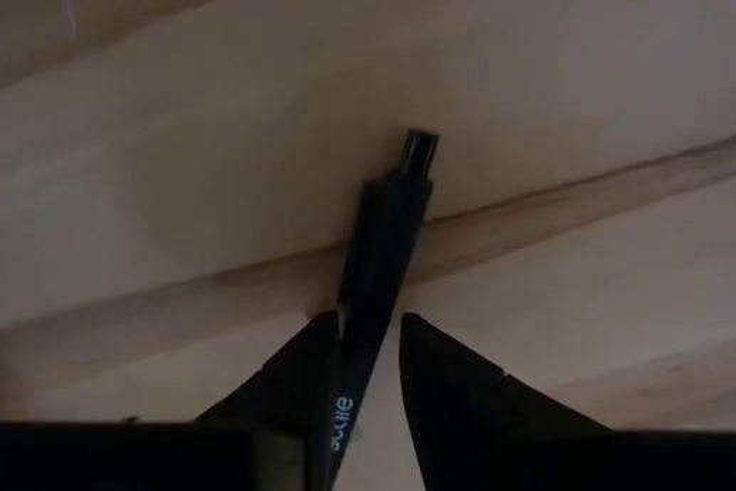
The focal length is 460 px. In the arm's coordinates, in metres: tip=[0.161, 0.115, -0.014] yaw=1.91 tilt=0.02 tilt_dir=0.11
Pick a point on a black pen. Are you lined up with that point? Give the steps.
Black pen: pixel (372, 308)
Going straight down, the gripper lands at: (376, 340)
Offset right in the image ≈ -0.001 m
Offset up in the image ≈ 0.011 m
Image right, in the arm's axes = (cos(yaw), sin(yaw)) = (cos(1.91), sin(1.91)) = (-0.333, 0.943)
Image up, in the arm's axes = (-sin(yaw), cos(yaw)) = (-0.943, -0.333)
Move = offset right × image right + offset up × image up = -0.001 × (-0.333, 0.943) + 0.011 × (-0.943, -0.333) = (-0.010, -0.005) m
Goal = tip + move = (0.161, 0.115) + (-0.010, -0.005) = (0.151, 0.110) m
Length of the move = √((-0.010)² + (-0.005)²) = 0.011 m
Lined up (within 0.02 m)? 0.011 < 0.02, so yes
